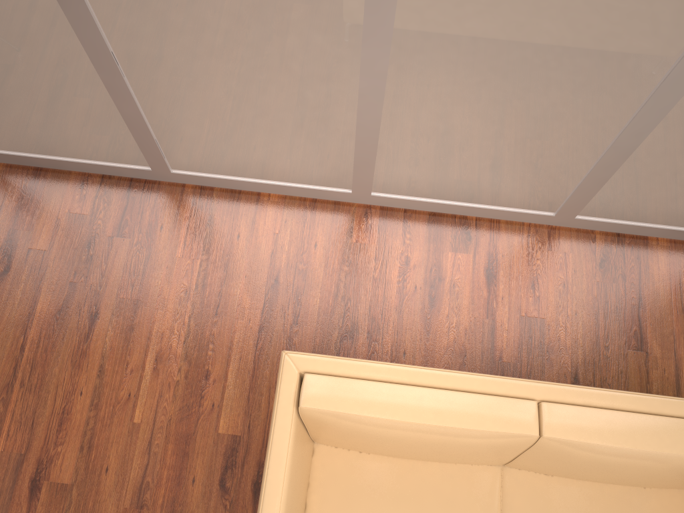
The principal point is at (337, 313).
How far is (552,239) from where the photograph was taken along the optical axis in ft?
9.97

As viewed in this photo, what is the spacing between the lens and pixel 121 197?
3.08m

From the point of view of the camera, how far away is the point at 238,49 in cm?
208

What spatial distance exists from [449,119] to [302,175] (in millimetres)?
825

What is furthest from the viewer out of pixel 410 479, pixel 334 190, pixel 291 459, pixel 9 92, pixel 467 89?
pixel 334 190

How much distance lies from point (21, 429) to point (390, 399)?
1832 mm

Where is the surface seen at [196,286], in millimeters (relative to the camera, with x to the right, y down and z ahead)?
(-707, -134, 2942)

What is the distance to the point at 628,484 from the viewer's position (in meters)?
2.21

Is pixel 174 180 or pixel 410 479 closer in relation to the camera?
pixel 410 479

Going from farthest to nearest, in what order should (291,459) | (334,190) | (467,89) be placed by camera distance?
(334,190), (467,89), (291,459)

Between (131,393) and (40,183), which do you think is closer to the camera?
(131,393)

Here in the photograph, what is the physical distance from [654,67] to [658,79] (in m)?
0.07

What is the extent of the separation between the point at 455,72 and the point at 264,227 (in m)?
1.32

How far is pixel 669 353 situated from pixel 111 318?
2728 millimetres

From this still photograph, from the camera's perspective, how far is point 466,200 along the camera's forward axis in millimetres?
2906

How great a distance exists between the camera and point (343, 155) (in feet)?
8.71

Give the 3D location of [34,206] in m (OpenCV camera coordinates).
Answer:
(-1.57, -0.56, 3.06)

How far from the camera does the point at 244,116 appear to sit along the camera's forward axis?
96.9 inches

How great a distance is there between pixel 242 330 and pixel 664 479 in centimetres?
188

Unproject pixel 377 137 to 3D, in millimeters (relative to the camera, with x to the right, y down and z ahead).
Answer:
(169, -740, 2482)

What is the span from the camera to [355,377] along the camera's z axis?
2.01 metres

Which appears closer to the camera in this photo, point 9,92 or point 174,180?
point 9,92

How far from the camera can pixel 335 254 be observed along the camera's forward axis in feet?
9.84
